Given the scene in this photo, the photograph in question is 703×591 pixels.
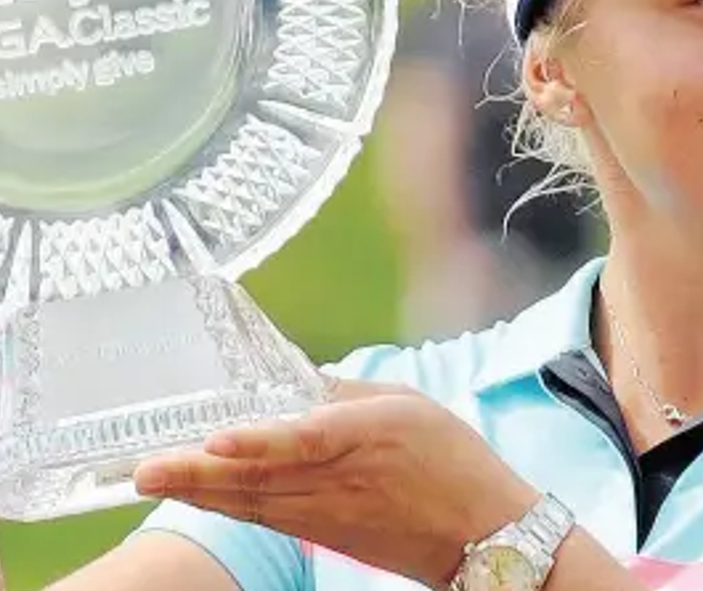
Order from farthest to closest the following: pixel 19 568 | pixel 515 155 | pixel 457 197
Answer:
pixel 457 197
pixel 19 568
pixel 515 155

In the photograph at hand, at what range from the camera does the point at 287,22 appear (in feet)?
17.6

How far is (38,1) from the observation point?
5177mm

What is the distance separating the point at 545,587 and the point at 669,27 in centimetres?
82

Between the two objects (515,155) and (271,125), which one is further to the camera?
(515,155)

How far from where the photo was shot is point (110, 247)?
5.27m

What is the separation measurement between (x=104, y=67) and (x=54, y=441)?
37 centimetres

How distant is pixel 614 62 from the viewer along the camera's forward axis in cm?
556

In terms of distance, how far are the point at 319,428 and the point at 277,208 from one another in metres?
0.72

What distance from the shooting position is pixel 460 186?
23450mm

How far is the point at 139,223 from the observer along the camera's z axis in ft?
17.3

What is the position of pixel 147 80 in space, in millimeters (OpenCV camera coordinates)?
(-150, -158, 5234)

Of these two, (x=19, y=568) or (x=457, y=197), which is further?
(x=457, y=197)

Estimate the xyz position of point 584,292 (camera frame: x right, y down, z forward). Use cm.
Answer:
(19, 0, 591)

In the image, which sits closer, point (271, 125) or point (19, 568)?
point (271, 125)

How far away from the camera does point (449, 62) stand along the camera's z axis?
23.1 m

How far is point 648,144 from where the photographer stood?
5.49m

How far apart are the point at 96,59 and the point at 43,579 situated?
13.4 meters

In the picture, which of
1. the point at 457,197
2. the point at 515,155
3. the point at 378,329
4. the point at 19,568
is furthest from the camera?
the point at 378,329

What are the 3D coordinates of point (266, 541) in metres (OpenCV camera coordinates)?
(-0.07, 0.20, 5.65)

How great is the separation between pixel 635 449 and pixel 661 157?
0.82 ft

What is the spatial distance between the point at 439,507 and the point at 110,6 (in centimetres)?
62

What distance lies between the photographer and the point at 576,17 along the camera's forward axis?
5685 millimetres
